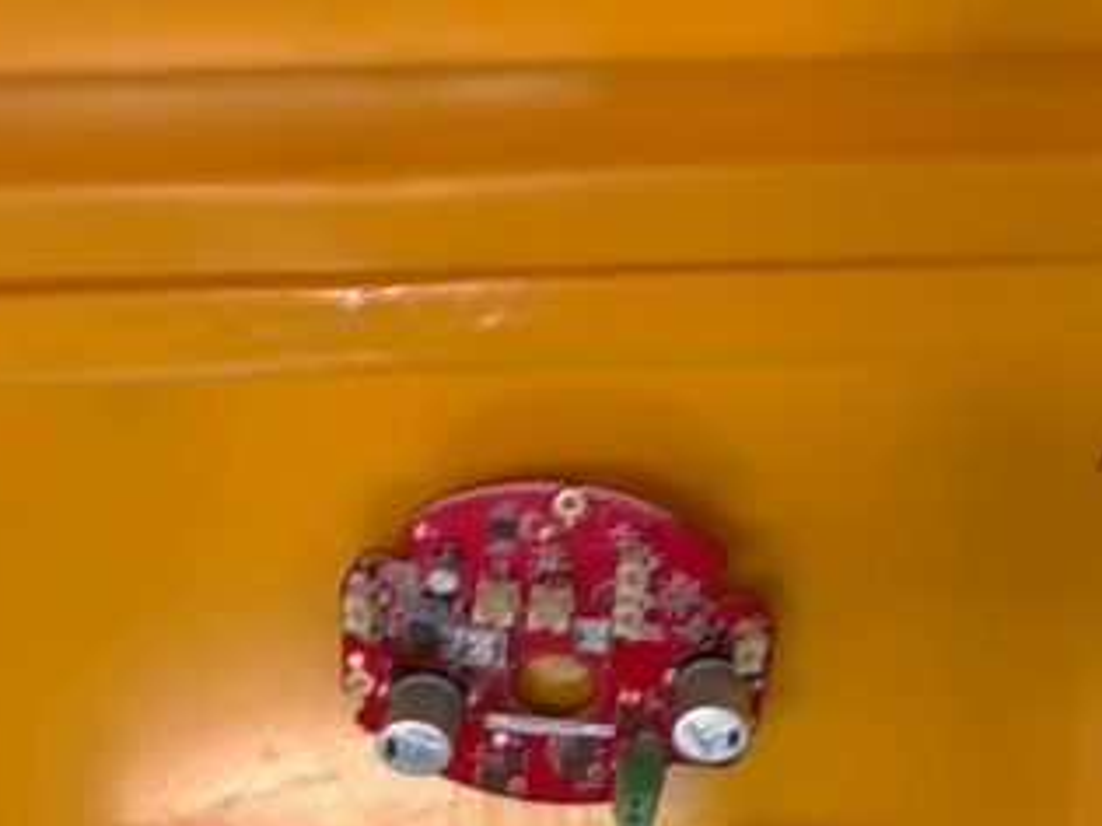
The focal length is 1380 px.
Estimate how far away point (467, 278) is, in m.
0.208
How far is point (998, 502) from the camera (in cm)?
29.5
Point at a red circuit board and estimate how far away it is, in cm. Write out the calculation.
Position in the image: (477, 586)
Edges: (344, 644), (771, 644)
Span in the image = 771 - 344 = 427 px
Real span ~ 9.2 cm
Distance = focal length * real span / span in the image = 1380 * 9.2 / 427 = 29.7 cm
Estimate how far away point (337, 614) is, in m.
0.301
